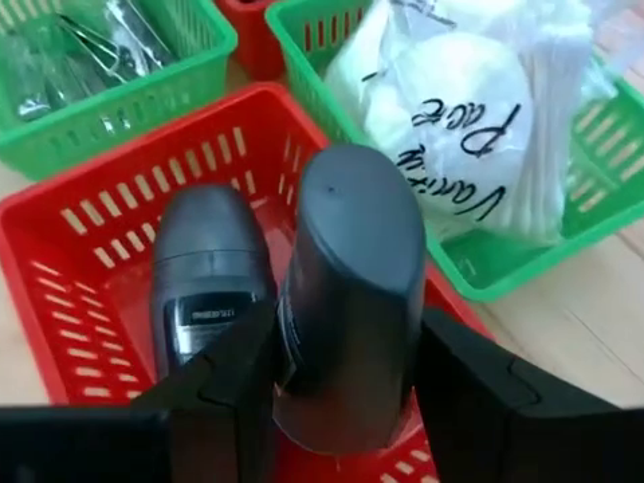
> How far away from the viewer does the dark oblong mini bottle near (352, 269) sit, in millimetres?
Roughly 65 millimetres.
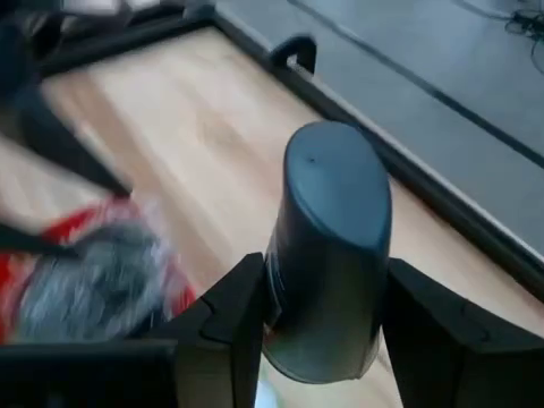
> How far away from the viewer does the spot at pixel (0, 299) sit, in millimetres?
Roughly 249 millimetres.
